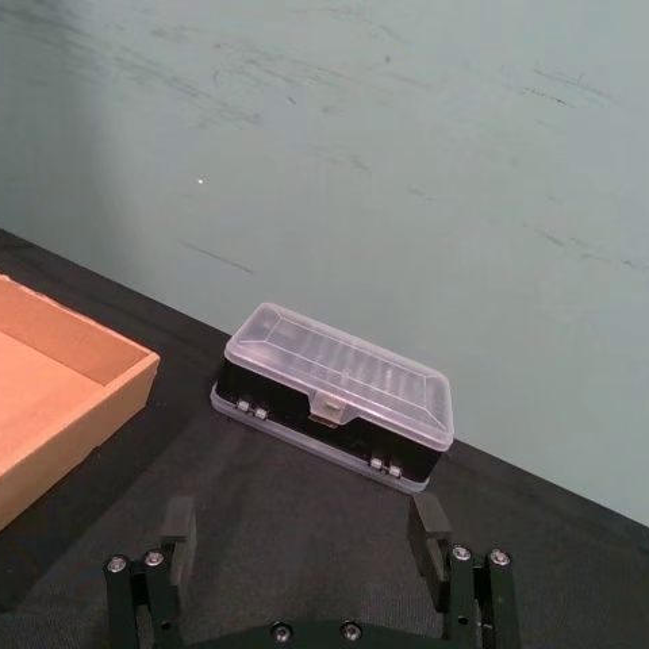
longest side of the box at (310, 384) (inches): 6.0
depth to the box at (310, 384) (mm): 338
